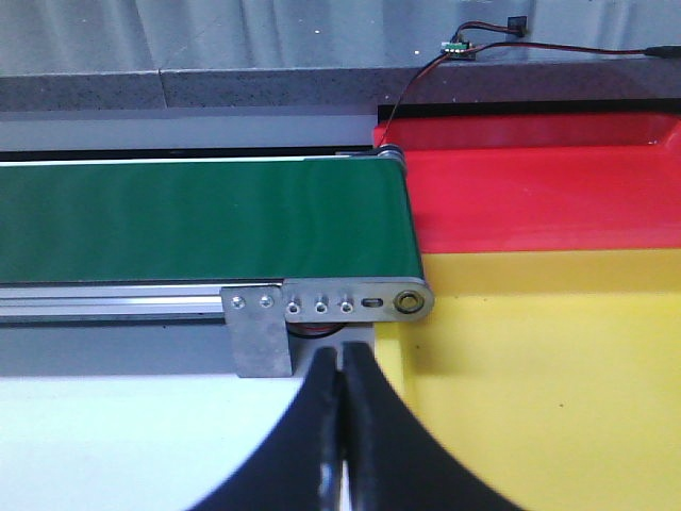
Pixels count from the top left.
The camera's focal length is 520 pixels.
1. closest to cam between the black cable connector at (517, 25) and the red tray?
the red tray
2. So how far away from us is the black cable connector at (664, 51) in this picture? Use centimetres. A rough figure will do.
It's about 50 cm away.
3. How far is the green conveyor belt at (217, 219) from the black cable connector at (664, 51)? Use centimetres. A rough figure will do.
45 cm or so.
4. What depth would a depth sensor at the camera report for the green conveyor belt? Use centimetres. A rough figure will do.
34 cm from the camera.
